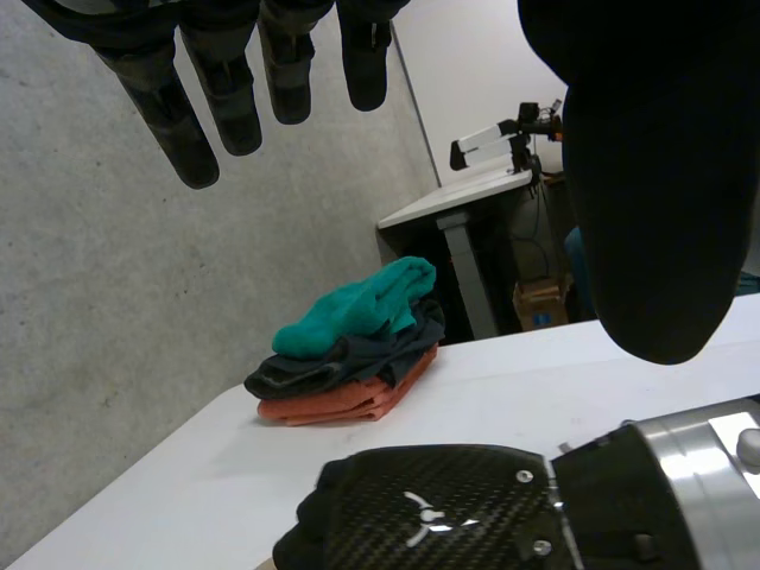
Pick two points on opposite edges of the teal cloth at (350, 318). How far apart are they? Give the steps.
Physical span ≈ 24.3 cm
Endpoints: (280, 353), (435, 277)
Span in pixels = √((435 − 280)² + (353 − 277)²) = 173 px
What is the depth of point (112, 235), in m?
0.77
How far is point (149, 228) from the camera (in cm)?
84.4
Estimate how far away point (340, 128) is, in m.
1.70
